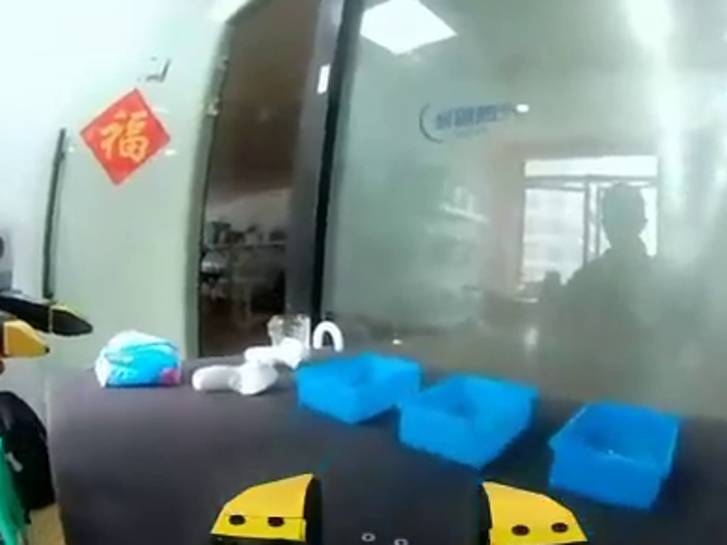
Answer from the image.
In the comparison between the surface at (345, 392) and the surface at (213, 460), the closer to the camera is the surface at (213, 460).
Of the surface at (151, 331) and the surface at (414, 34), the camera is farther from the surface at (151, 331).
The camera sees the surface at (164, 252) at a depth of 163.2 cm.
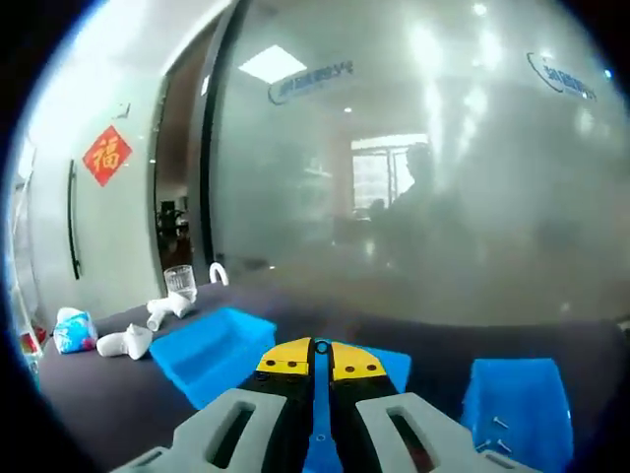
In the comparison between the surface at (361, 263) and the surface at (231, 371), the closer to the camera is the surface at (231, 371).
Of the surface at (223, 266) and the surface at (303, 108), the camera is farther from the surface at (223, 266).
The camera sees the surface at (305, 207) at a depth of 44.3 cm.
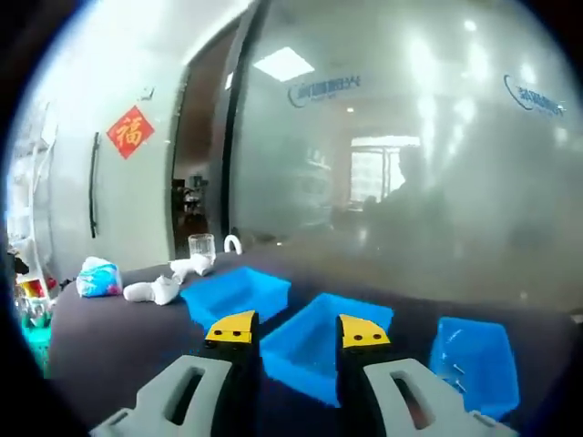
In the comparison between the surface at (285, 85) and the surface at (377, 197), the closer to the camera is the surface at (377, 197).
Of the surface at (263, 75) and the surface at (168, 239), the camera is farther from the surface at (168, 239).
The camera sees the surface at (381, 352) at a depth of 6.2 cm.
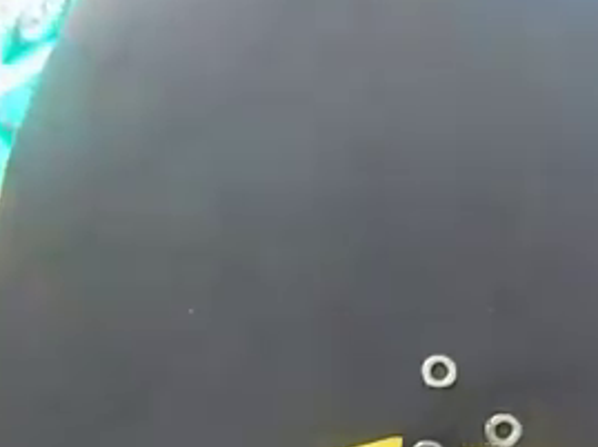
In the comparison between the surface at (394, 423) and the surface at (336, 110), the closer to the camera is the surface at (394, 423).
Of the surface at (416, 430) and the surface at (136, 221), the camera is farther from the surface at (136, 221).
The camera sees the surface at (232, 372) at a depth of 14.4 cm.
